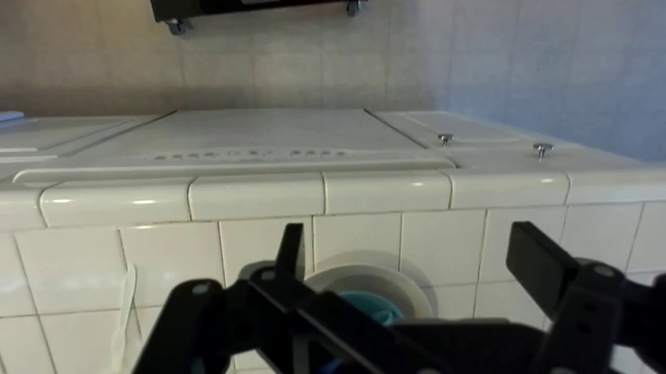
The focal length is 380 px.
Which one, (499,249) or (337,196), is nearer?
(337,196)

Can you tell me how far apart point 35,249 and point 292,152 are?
343 millimetres

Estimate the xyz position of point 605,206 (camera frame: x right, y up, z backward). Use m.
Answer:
(0.354, -0.024, -0.502)

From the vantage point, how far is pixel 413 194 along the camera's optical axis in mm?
464

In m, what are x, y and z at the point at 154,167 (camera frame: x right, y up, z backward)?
(-0.241, 0.029, -0.507)

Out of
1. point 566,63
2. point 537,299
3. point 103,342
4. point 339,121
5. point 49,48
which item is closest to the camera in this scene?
point 537,299

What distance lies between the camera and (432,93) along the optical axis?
130.7 centimetres

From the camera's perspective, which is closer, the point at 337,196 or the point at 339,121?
the point at 337,196

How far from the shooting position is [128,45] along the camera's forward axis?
1196 millimetres

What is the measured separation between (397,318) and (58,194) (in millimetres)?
415

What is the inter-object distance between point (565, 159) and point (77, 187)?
65.5 cm

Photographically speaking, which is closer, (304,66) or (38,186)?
(38,186)

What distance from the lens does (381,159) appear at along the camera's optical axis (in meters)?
0.551

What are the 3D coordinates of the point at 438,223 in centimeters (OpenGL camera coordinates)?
(12.8, -4.4, -48.1)

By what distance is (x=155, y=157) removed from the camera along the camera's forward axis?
0.564m

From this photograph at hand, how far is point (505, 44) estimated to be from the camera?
50.30 inches

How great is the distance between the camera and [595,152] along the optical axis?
627 mm

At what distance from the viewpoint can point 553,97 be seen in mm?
1346

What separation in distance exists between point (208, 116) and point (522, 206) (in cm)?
93.0

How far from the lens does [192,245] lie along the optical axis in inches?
17.91

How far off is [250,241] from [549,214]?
0.383m

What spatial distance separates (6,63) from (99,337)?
3.832 ft

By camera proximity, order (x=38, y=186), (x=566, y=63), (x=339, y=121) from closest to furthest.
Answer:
1. (x=38, y=186)
2. (x=339, y=121)
3. (x=566, y=63)
